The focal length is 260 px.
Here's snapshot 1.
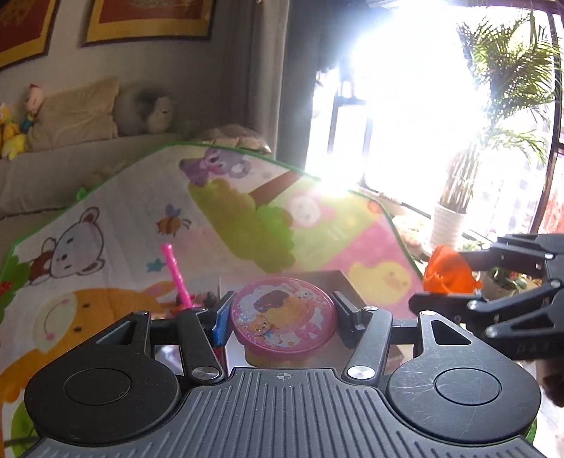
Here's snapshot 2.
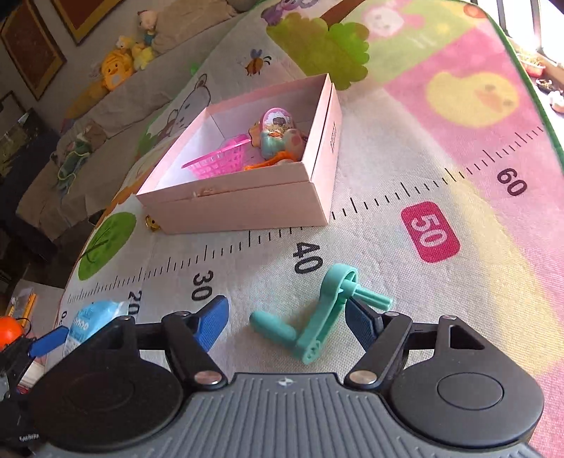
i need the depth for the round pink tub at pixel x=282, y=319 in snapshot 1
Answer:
about 12.1 centimetres
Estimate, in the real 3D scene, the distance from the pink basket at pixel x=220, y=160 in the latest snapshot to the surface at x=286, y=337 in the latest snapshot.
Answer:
about 17.9 centimetres
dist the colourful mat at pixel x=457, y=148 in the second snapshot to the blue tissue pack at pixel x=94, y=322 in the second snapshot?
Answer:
about 40.4 centimetres
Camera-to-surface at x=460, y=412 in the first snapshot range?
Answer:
about 3.9 centimetres
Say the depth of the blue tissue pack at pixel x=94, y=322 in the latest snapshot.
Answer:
about 19.7 centimetres
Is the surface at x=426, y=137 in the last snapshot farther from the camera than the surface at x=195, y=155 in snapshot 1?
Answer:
no
